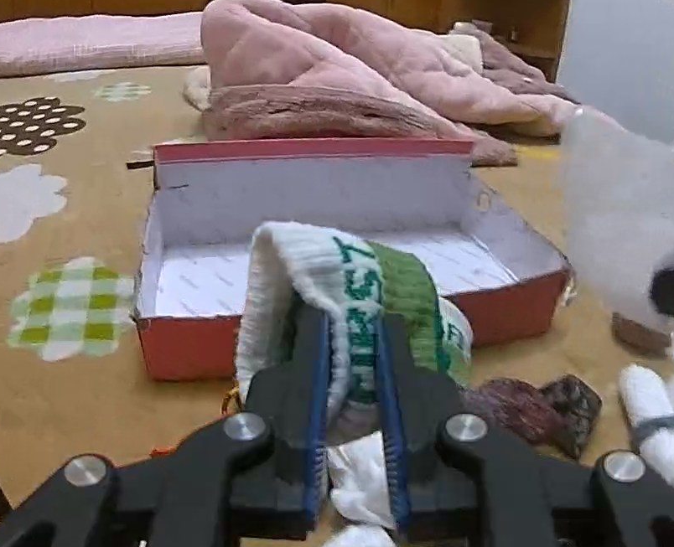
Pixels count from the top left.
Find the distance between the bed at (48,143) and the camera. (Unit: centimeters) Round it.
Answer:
Roughly 59 cm.
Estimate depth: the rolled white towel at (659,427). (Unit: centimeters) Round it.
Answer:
That's 26 cm.
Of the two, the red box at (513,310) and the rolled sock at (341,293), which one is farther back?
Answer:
The red box, by depth.
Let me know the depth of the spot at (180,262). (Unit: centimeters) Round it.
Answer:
40 cm.
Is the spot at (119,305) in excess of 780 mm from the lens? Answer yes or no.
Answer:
No
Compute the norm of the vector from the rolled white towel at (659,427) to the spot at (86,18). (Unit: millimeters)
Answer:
About 1511 mm apart.
